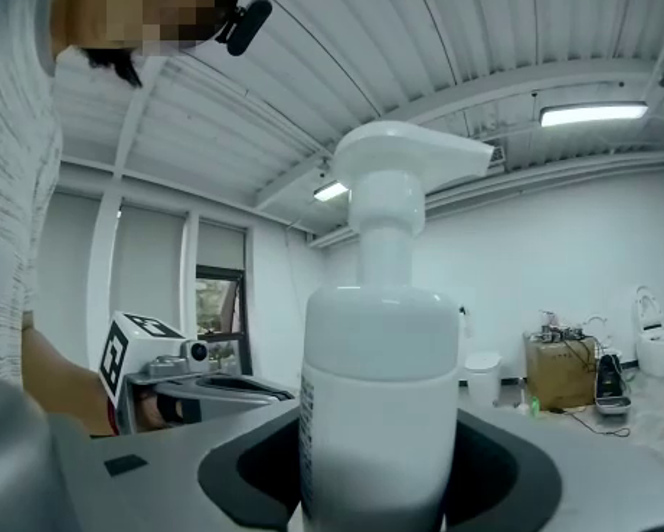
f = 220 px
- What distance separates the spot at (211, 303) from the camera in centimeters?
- Relative to the camera, the spot at (211, 303) sits at a depth of 279 centimeters.
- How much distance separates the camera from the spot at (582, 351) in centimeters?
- The camera is separated from the spot at (582, 351) by 102 centimeters.
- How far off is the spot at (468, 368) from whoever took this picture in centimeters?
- The distance from the camera to the spot at (468, 368) is 178 centimeters.
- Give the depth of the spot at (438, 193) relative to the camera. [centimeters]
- The z-distance from the camera to the spot at (438, 193) is 251 centimeters.
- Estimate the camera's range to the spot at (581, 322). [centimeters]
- The depth of the spot at (581, 322) is 147 centimeters.
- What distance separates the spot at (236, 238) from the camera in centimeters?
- The camera sees the spot at (236, 238) at a depth of 312 centimeters.
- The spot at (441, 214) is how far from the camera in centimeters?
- In camera coordinates, the spot at (441, 214) has a depth of 284 centimeters.
